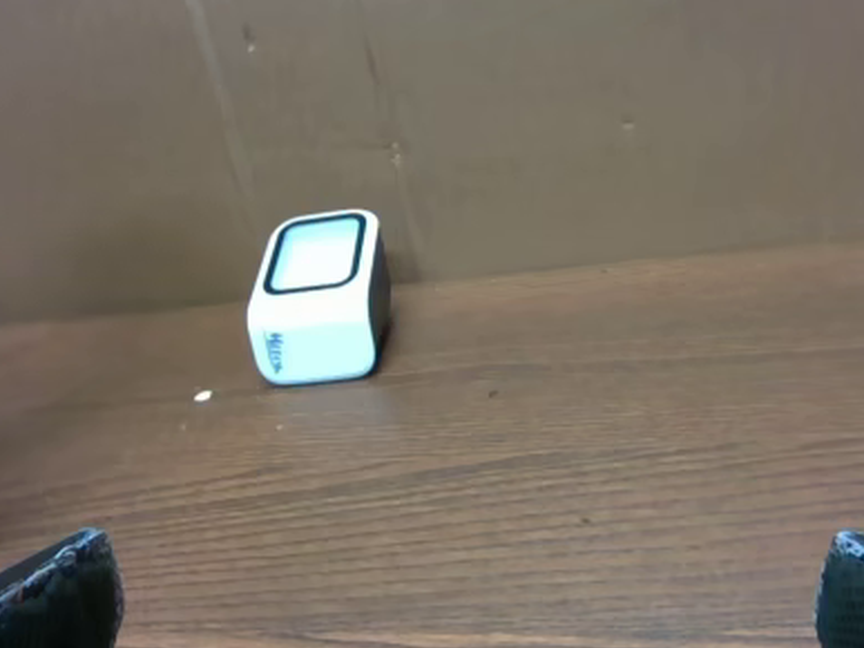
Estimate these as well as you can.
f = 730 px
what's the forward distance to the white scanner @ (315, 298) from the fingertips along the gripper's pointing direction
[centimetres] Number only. 39.2
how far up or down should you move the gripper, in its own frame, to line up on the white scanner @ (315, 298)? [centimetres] 13.5 down
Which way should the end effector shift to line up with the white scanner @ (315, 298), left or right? left
